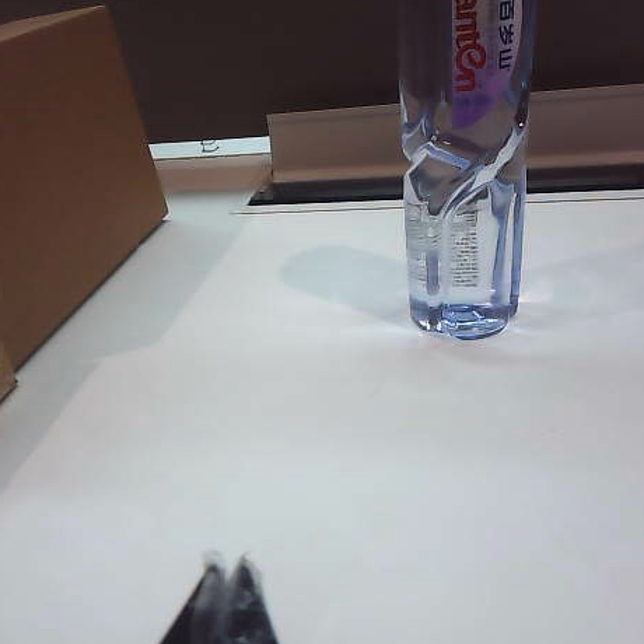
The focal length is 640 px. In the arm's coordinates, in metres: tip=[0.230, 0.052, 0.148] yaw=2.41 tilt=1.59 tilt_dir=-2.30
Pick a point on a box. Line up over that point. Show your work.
Box: at (18, 158)
Spot straight below the gripper: below the image
Error right in the image ≈ -0.166 m
Error up in the image ≈ 0.317 m
Image right, in the arm's axes = (cos(yaw), sin(yaw)) = (cos(2.41), sin(2.41)) = (-0.744, 0.668)
Image up, in the arm's axes = (-sin(yaw), cos(yaw)) = (-0.668, -0.744)
Move = error right · image right + error up · image up = -0.166 · (-0.744, 0.668) + 0.317 · (-0.668, -0.744) = (-0.088, -0.347) m
Target = tip + move = (0.230, 0.052) + (-0.088, -0.347) = (0.142, -0.295) m
Length of the move = √((-0.088)² + (-0.347)²) = 0.358 m
Lined up before moving (within 0.02 m)? 0.358 ≥ 0.02, so no
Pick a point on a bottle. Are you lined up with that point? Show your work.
Bottle: at (461, 202)
Spot straight below the gripper: below the image
Error right in the image ≈ 0.084 m
Error up in the image ≈ 0.246 m
Image right, in the arm's axes = (cos(yaw), sin(yaw)) = (cos(2.41), sin(2.41)) = (-0.744, 0.668)
Image up, in the arm's axes = (-sin(yaw), cos(yaw)) = (-0.668, -0.744)
Move = error right · image right + error up · image up = 0.084 · (-0.744, 0.668) + 0.246 · (-0.668, -0.744) = (-0.227, -0.127) m
Target = tip + move = (0.230, 0.052) + (-0.227, -0.127) = (0.003, -0.075) m
Length of the move = √((-0.227)² + (-0.127)²) = 0.260 m
Lined up (within 0.02 m)? 0.260 ≥ 0.02, so no
